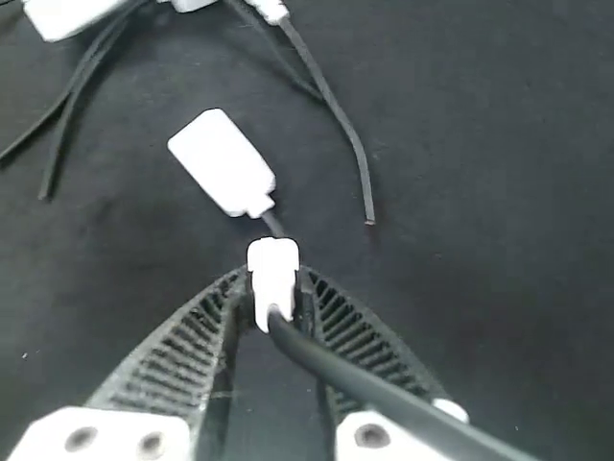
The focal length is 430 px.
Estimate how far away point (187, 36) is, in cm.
24.9
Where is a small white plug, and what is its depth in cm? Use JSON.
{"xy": [212, 148], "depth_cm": 21.5}
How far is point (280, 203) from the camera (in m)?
0.229
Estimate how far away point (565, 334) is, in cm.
21.4
